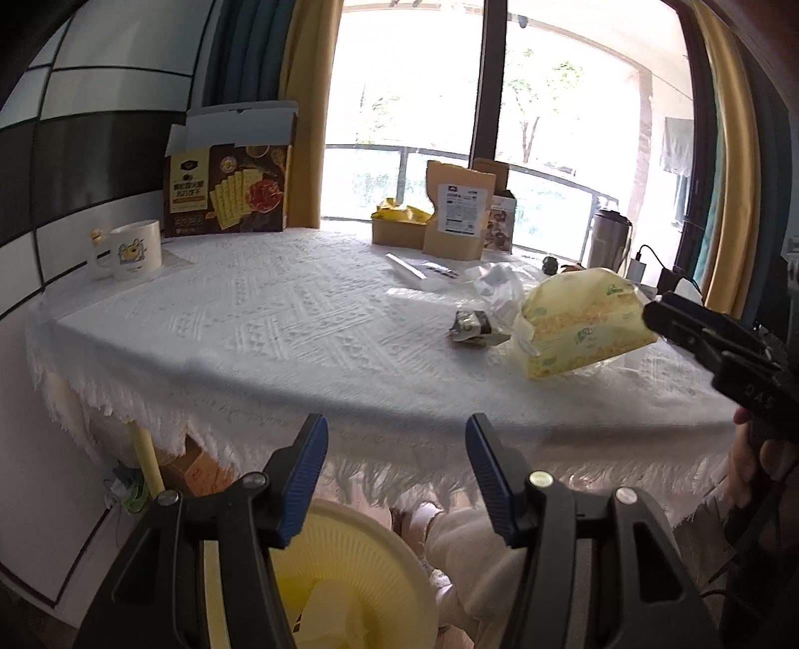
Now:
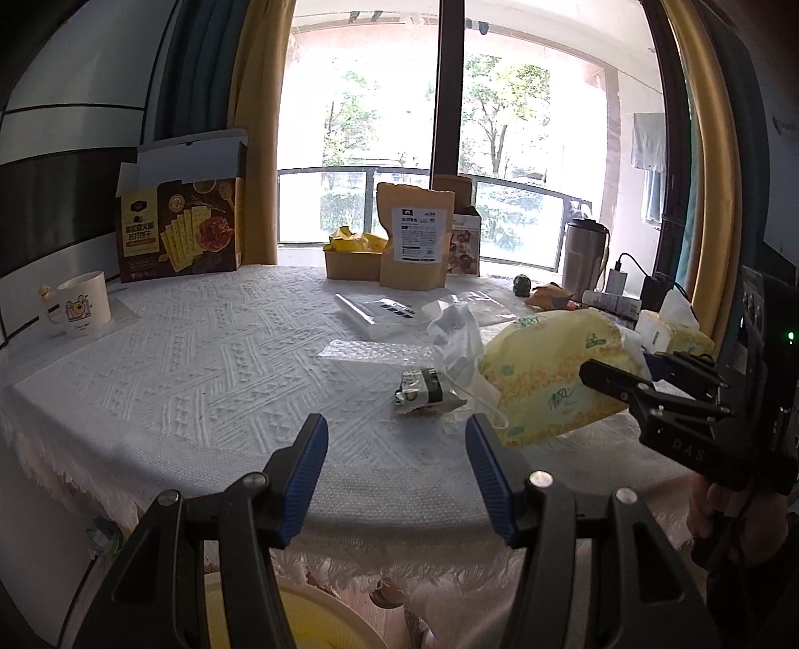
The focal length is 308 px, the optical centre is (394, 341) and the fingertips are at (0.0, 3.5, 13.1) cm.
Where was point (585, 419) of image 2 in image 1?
[605, 354]
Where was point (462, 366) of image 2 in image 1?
[508, 308]
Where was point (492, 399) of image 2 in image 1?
[528, 334]
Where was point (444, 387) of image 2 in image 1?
[492, 324]
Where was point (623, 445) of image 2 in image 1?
[636, 390]
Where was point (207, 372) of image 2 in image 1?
[275, 306]
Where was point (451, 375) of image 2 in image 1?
[498, 314]
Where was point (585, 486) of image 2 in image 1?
[604, 413]
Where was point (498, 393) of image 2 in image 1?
[533, 328]
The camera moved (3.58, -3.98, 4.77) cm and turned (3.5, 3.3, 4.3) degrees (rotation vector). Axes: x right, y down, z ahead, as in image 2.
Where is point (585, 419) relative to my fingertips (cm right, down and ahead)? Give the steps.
In image 1: (605, 354)
Lens distortion: too large to triangulate
Estimated depth ≈ 17.0 cm
Right of the camera ≈ 12.6 cm
Down from the camera ≈ 5.2 cm
Offset = (right, down, depth) - fingertips = (12.6, 5.2, 17.0) - (0.0, 3.5, 13.1) = (12.6, 1.7, 3.9) cm
Is that point where the fingertips would close? no
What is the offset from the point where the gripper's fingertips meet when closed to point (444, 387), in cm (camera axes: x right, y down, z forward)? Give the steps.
In image 1: (492, 324)
Lens distortion: small
With the camera's turn undone = (492, 324) rotated by (-3.5, -3.3, -4.3) degrees = (472, 336)
Disparity in y = 336 - 387 = -51 px
Pixels from centre = 336 - 341 = -5 px
Depth = (focal length × move down - pixels from centre × move ahead) / disparity = (308 × (-3.98) - (-5) × 4.77) / (-51) = (-1225.84 - (-23.85)) / (-51) = -1201.99 / (-51) = 23.6 cm
Right of the camera = (x - centre x) × depth / focal length = (444 - 394) × 23.6 / 308 = 3.8 cm
Down from the camera = (y - centre y) × depth / focal length = (387 - 341) × 23.6 / 308 = 3.5 cm
Offset = (right, down, depth) - fingertips = (3.8, 3.5, 23.6) - (0.0, 3.5, 13.1) = (3.8, 0.0, 10.5) cm
Is that point where the fingertips would close? no
